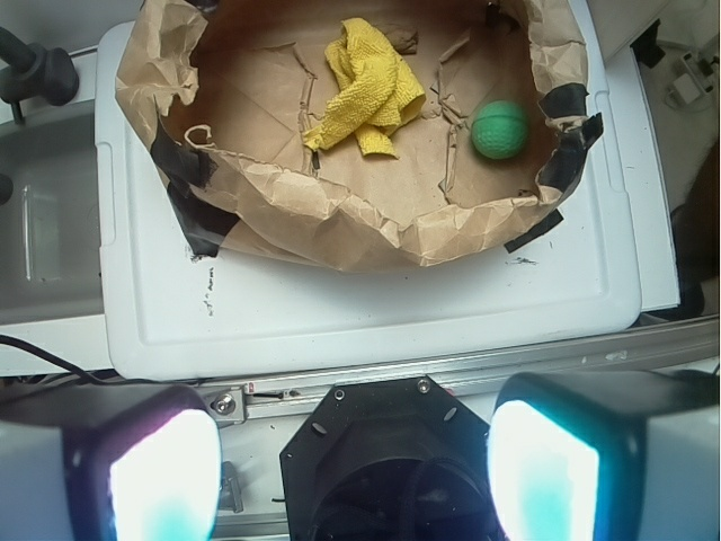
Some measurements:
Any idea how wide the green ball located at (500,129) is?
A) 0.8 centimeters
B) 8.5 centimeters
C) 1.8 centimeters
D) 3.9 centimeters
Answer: D
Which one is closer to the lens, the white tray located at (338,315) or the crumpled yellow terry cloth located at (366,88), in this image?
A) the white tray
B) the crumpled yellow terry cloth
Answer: B
